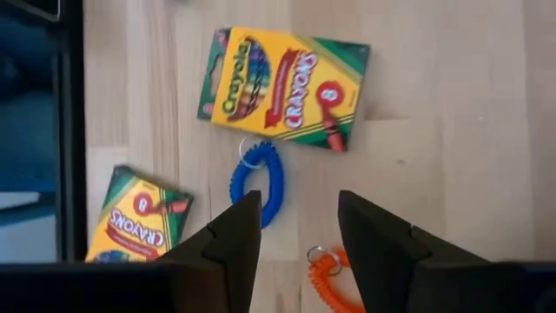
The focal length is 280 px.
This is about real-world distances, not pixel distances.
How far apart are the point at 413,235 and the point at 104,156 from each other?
0.817 ft

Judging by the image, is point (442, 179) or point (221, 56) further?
point (221, 56)

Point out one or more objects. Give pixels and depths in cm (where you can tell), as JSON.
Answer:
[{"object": "orange coiled band", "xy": [325, 272]}, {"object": "yellow-green cardboard crayon box", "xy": [282, 87], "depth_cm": 19.0}]

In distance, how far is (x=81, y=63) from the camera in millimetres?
247

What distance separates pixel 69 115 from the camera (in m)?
0.24

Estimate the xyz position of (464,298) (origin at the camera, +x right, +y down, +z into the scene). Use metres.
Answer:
(0.031, 0.024, 0.046)

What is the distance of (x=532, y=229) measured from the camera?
16.6 cm

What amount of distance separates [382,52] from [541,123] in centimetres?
10.2

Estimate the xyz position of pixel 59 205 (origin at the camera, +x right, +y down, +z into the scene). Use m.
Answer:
(-0.190, 0.044, 0.245)

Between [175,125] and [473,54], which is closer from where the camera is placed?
[473,54]

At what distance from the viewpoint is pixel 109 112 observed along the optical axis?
0.24 m

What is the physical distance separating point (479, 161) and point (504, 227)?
4.2 centimetres

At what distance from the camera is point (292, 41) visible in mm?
190

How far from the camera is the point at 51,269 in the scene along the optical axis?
0.03 metres

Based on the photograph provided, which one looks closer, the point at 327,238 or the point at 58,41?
the point at 327,238

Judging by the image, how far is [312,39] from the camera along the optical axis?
18.7 cm

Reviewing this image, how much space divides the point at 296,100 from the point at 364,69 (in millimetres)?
47

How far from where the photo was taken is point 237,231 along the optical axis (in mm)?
71
